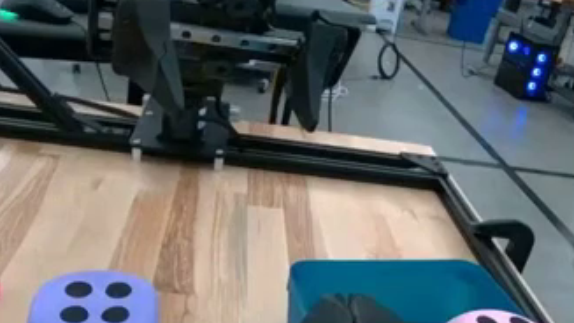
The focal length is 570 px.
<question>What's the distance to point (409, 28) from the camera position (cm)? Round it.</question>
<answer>About 630 cm</answer>
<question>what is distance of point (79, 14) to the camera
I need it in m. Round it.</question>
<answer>About 1.10 m</answer>
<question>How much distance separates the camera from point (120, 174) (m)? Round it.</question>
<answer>About 0.70 m</answer>
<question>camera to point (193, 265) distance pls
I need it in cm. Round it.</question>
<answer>About 56 cm</answer>
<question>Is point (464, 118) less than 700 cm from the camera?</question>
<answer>Yes</answer>
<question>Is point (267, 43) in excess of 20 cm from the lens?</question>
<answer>Yes</answer>
